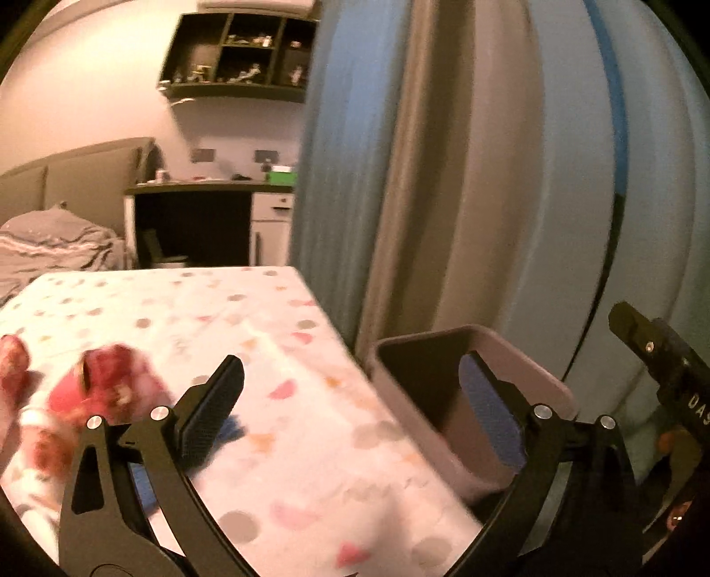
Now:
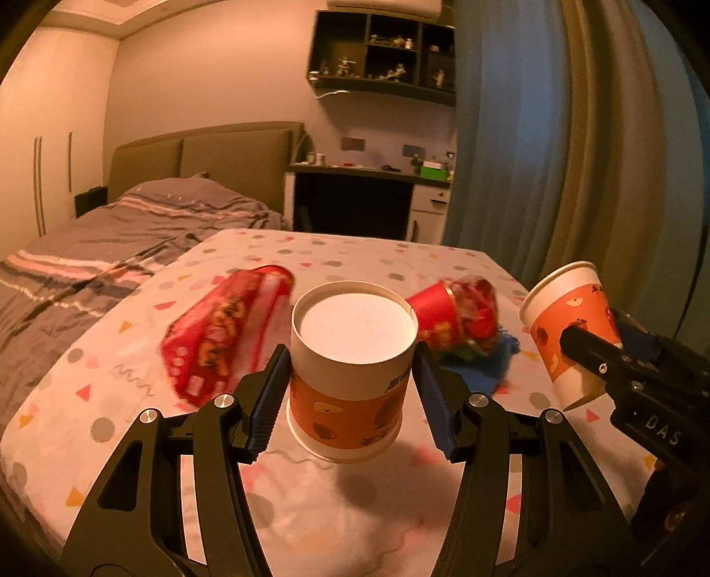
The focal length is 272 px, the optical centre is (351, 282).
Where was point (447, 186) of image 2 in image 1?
[291, 191]
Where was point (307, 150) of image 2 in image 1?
[157, 167]
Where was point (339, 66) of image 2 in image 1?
[193, 72]
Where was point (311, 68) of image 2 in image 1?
[163, 77]
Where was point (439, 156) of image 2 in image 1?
[291, 158]
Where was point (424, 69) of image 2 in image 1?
[279, 67]
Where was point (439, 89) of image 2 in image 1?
[294, 87]
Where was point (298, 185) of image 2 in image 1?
[138, 208]
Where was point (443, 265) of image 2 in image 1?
[215, 296]
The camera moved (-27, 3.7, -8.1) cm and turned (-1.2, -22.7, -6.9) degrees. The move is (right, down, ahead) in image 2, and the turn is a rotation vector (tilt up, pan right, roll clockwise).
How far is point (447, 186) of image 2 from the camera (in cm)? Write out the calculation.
Same point in image 1: (291, 191)
Lens distortion: too large to triangulate
Depth by eye ≈ 140.9 cm
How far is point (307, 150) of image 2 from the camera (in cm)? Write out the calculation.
Same point in image 1: (157, 167)
Lens distortion: too large to triangulate
Depth by eye ≈ 183.3 cm
